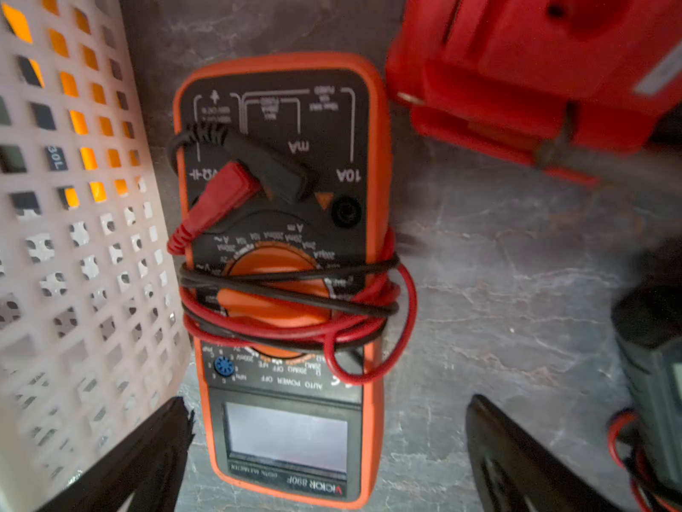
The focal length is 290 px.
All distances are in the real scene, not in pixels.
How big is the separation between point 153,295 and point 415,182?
13.4 cm

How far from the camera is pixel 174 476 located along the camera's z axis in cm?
8.6

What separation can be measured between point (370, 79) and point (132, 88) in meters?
0.115

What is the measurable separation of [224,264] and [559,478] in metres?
0.107

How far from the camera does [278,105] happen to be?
8.9cm

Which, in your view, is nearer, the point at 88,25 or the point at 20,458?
the point at 20,458

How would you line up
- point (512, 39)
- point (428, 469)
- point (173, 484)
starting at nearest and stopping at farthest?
1. point (512, 39)
2. point (173, 484)
3. point (428, 469)

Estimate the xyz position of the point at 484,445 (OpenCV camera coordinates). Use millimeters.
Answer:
(42, 52, 88)

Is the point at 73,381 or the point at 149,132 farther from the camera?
the point at 149,132

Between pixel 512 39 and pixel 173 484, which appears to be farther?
pixel 173 484

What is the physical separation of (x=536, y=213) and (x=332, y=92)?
97mm

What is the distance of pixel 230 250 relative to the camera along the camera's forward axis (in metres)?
0.103

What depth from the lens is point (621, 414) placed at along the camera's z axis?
146 mm

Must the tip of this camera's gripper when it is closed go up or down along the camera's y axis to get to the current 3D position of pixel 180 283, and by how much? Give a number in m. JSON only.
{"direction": "up", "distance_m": 0.039}

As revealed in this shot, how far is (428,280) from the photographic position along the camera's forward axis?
0.140 meters

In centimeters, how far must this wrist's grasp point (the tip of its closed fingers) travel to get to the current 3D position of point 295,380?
2.3

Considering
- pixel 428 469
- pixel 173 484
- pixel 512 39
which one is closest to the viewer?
pixel 512 39

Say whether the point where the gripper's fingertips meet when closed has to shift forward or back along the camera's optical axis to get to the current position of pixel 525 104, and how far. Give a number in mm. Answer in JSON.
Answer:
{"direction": "back", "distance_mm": 22}

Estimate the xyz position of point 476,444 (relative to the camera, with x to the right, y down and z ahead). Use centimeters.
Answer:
(4.2, 5.5, 9.4)

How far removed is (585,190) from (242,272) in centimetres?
13.8

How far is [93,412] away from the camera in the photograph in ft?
0.335

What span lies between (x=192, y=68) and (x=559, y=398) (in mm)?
226

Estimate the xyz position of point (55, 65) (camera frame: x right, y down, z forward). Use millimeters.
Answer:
(-95, -59, 88)

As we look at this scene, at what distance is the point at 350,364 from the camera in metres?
0.108

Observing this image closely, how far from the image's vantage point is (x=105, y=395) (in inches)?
4.21

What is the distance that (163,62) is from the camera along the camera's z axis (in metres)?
0.124

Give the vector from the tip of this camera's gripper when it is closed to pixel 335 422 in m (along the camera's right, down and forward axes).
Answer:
(0.003, 0.014, 0.023)
